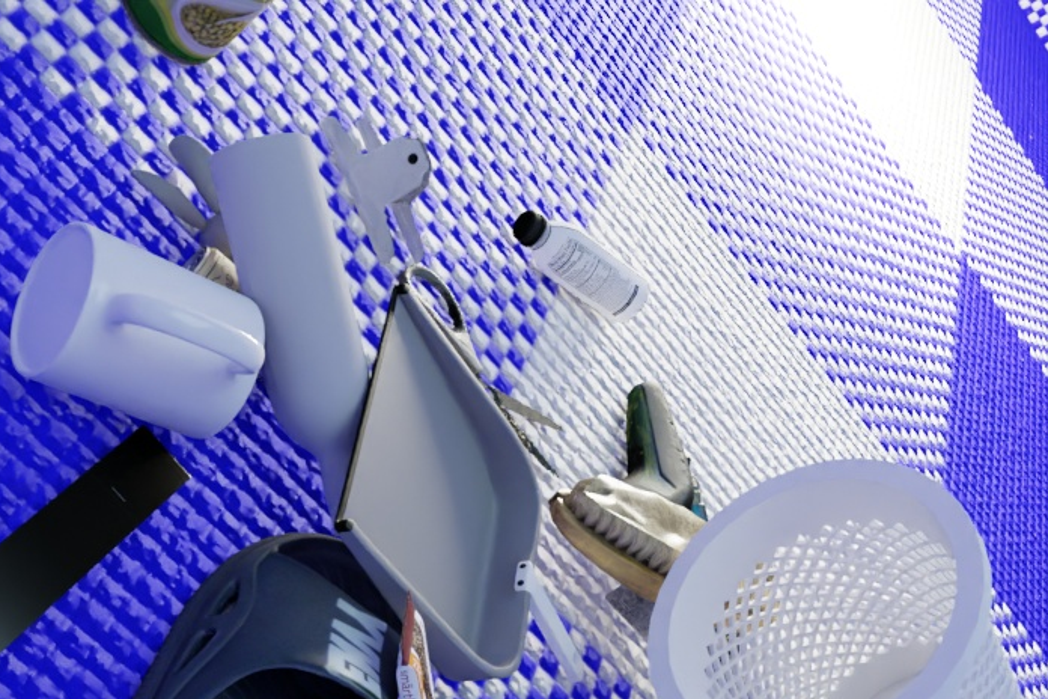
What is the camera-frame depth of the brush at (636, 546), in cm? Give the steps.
Opposite edges: (547, 506), (670, 570)
Physical span across the line of sight ~ 8.8 cm
Apparent span = sqrt((670 - 547)**2 + (570 - 506)**2) = 139 px
Focal length ~ 1380 px
Depth = focal length * physical span / apparent span = 1380 * 8.8 / 139 = 87.4 cm
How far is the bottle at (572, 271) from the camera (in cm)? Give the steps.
Opposite edges: (516, 219), (642, 308)
Physical span across the line of sight ~ 11.0 cm
Apparent span = sqrt((642 - 516)**2 + (308 - 219)**2) = 154 px
Depth = focal length * physical span / apparent span = 1380 * 11.0 / 154 = 98.6 cm
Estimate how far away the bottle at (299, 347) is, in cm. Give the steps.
Opposite edges: (241, 142), (332, 515)
Physical span across the line of sight ~ 19.2 cm
Apparent span = sqrt((332 - 241)**2 + (515 - 142)**2) = 384 px
Depth = focal length * physical span / apparent span = 1380 * 19.2 / 384 = 69.0 cm
